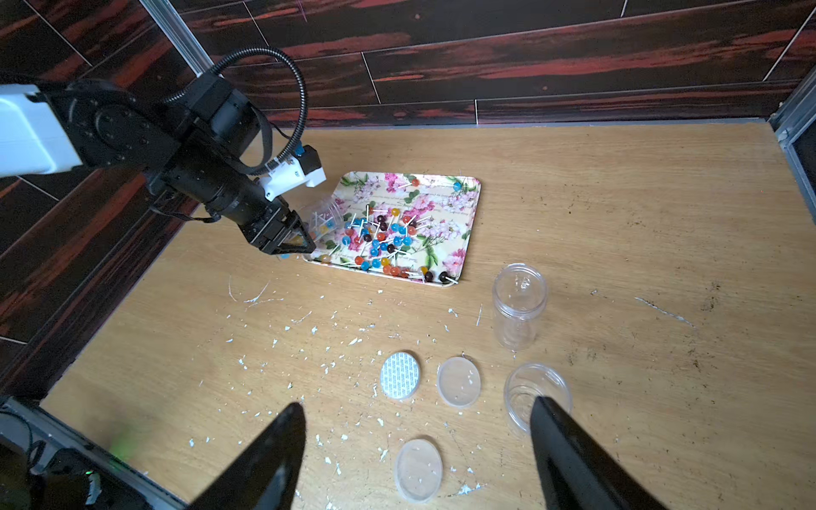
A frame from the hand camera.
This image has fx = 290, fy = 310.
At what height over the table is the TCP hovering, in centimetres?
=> The drop is 28.6 centimeters.
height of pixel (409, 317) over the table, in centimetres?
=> Its height is 0.0 centimeters.
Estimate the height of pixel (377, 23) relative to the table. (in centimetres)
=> It's 18.7 centimeters up.
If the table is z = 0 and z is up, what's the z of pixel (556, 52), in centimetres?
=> Its height is 11.3 centimeters.
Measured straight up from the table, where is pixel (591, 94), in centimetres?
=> Its height is 4.2 centimeters.
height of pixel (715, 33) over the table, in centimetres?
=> Its height is 11.8 centimeters.
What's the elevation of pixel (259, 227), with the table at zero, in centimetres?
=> It's 14.2 centimeters up.
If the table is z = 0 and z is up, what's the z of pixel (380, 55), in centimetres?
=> Its height is 13.7 centimeters.
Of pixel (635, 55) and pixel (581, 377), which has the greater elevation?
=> It's pixel (635, 55).
